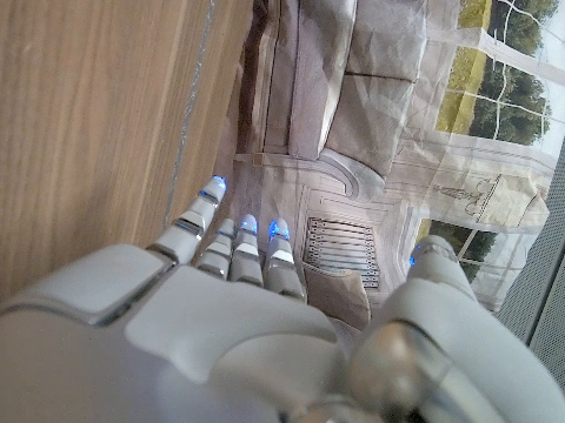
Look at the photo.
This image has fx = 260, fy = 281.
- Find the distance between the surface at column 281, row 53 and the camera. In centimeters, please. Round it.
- 56 cm.
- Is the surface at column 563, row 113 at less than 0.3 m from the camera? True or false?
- False.
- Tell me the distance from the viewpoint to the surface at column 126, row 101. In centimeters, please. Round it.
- 20 cm.
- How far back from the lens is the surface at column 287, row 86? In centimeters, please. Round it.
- 56 cm.
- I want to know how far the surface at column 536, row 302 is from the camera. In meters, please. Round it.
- 1.25 m.
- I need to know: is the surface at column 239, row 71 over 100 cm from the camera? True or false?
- False.
